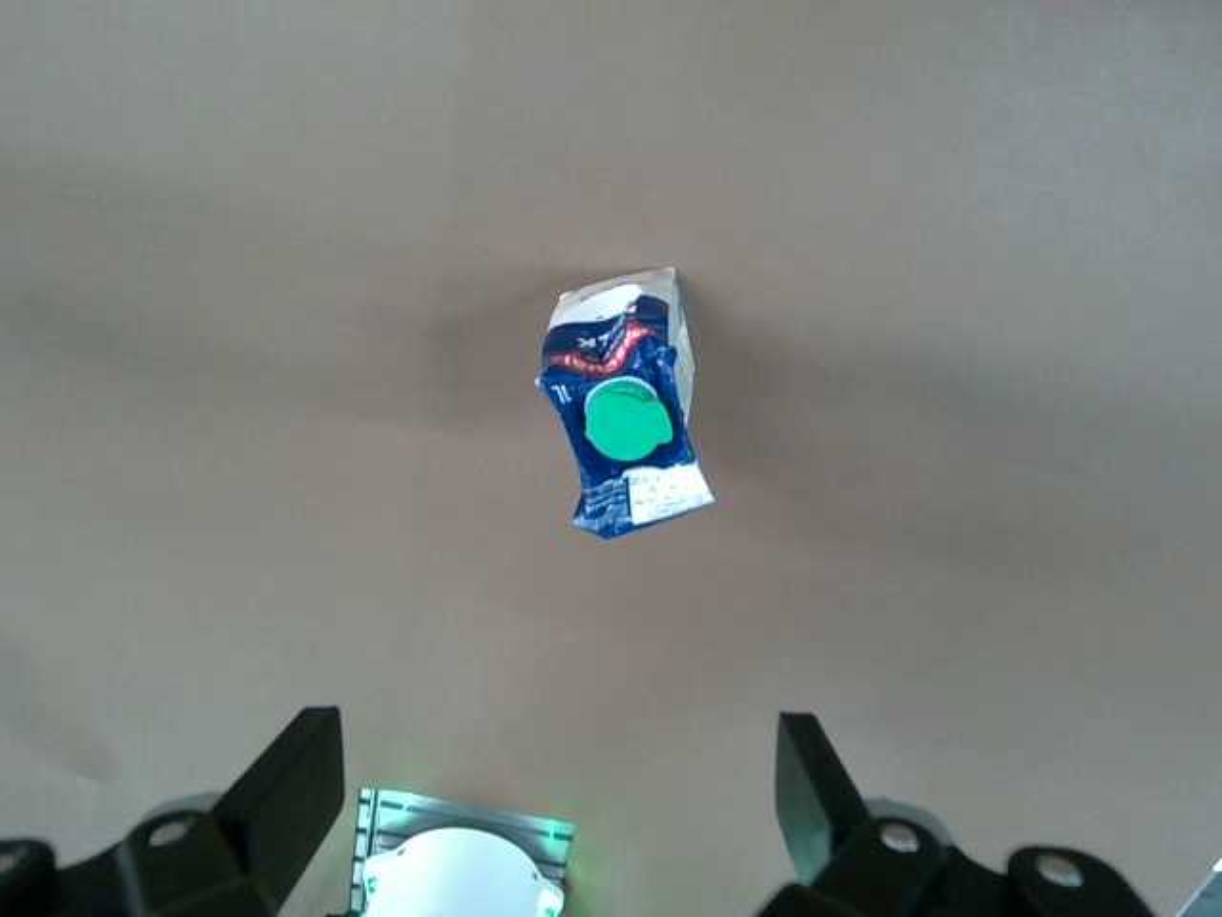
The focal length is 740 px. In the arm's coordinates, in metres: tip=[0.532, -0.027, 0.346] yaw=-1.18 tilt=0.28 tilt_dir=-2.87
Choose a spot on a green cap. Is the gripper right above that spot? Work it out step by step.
Green cap: pixel (625, 415)
Where the gripper would land: (597, 462)
Offset right in the image ~ 0.011 m
Offset up in the image ~ 0.022 m
Image right, in the arm's axes = (cos(yaw), sin(yaw)) = (cos(-1.18), sin(-1.18)) = (0.381, -0.925)
Image up, in the arm's axes = (-sin(yaw), cos(yaw)) = (0.925, 0.381)
Move = offset right * image right + offset up * image up = 0.011 * (0.381, -0.925) + 0.022 * (0.925, 0.381) = (0.025, -0.002) m
New position = tip + move = (0.532, -0.027) + (0.025, -0.002) = (0.557, -0.029) m
Distance to move = sqrt(0.025**2 + (-0.002)**2) = 0.025 m
Lined up (within 0.02 m)? 0.025 >= 0.02, so no
